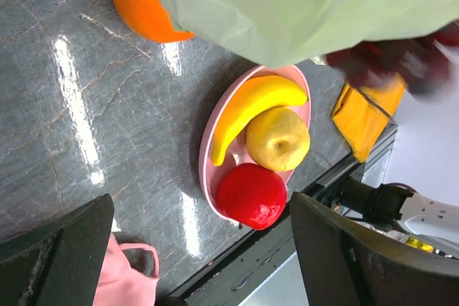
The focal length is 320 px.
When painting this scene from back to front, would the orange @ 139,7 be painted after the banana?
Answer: yes
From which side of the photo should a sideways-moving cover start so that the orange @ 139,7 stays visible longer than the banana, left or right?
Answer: right
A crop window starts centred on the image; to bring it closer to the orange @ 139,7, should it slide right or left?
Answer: left
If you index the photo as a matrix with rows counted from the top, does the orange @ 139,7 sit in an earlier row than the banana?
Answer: yes
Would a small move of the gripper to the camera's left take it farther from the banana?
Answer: yes
